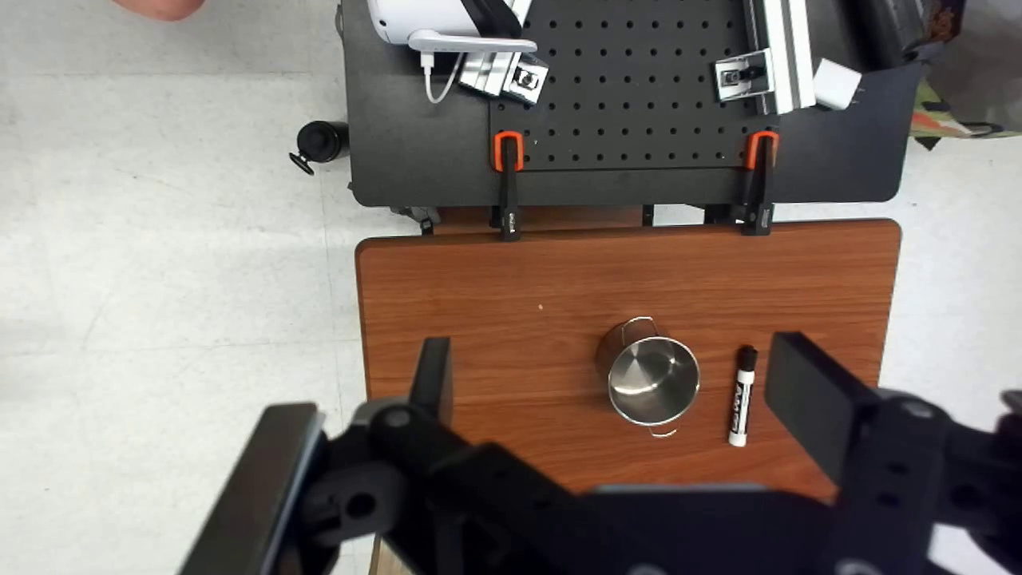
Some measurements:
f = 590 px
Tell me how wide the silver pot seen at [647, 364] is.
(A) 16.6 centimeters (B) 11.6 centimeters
(B)

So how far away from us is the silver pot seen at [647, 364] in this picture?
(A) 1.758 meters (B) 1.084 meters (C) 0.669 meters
(C)

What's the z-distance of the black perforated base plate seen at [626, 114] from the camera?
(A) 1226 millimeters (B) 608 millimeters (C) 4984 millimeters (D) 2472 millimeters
(B)

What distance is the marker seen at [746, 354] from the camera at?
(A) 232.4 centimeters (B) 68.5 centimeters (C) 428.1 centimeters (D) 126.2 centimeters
(B)

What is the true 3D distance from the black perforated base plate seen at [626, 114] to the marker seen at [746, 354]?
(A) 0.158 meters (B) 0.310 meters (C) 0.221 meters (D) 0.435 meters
(B)

